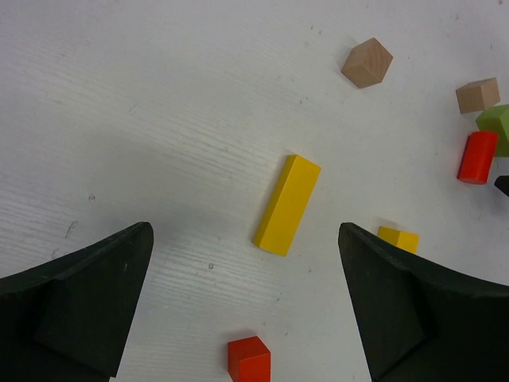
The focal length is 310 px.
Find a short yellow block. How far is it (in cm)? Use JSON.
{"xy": [398, 237], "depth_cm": 26.7}
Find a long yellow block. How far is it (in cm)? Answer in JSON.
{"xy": [287, 204], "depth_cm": 23.3}
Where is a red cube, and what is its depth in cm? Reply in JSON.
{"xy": [249, 359], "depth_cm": 21.8}
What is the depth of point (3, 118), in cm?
17.1
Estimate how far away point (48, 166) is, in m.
0.18
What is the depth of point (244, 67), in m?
0.22
